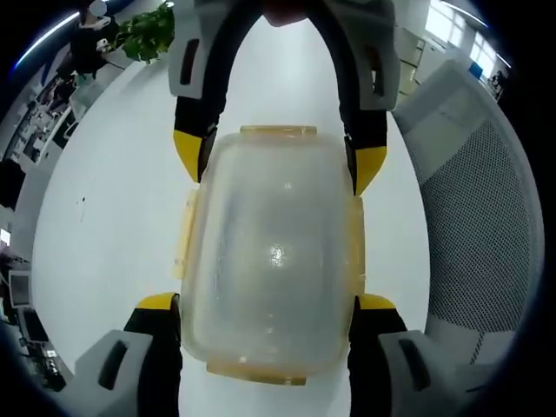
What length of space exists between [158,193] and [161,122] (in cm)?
16.0

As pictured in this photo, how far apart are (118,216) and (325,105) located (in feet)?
1.168

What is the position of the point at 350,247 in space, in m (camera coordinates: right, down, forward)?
(0.061, 0.030, 0.135)

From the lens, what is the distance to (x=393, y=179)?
0.619ft

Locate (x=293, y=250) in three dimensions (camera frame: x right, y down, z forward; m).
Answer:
(0.015, 0.032, 0.139)

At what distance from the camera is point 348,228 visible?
0.465 feet

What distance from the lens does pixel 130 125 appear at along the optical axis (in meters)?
0.285

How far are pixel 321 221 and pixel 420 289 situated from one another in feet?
0.482

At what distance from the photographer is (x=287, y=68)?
0.297 m

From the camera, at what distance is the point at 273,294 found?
127mm

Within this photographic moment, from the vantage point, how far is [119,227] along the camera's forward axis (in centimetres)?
19.6

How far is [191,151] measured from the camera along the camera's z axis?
11.3 centimetres

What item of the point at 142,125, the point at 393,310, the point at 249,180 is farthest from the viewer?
the point at 142,125

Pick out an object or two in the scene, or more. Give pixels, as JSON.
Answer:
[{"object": "clear plastic container", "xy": [274, 253]}, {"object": "green plant", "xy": [147, 30]}, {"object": "white table", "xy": [113, 216]}, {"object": "grey mesh office chair", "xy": [486, 216]}]

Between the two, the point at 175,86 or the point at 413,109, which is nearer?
the point at 175,86

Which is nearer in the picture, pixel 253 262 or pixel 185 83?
pixel 185 83

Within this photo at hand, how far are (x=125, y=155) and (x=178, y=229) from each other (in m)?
0.219

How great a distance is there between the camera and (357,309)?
0.273ft
